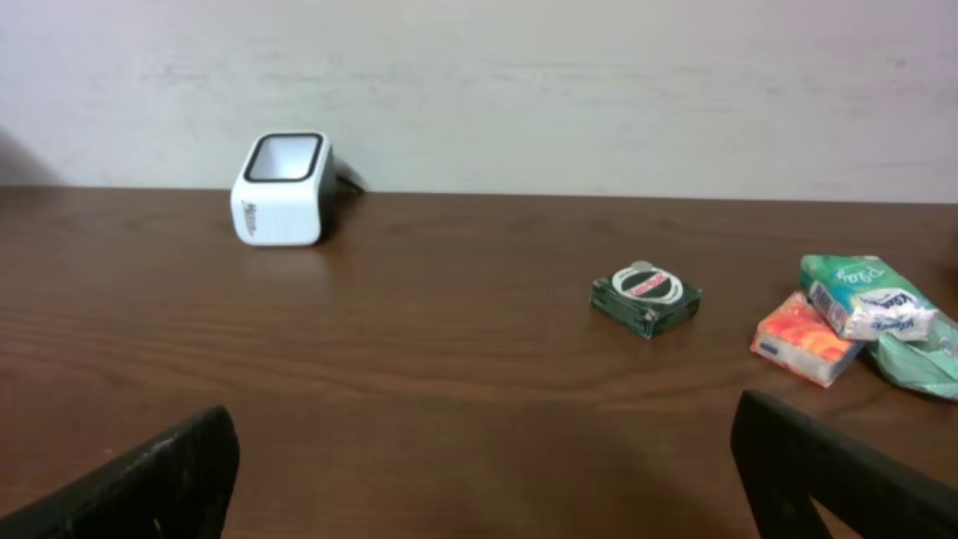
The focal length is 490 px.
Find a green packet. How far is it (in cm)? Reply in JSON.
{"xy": [916, 364], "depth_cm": 31.5}
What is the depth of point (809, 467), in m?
0.074
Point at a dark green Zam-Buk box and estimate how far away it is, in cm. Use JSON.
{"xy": [644, 297], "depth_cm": 38.3}
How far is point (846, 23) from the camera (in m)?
0.501
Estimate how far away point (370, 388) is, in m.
0.335
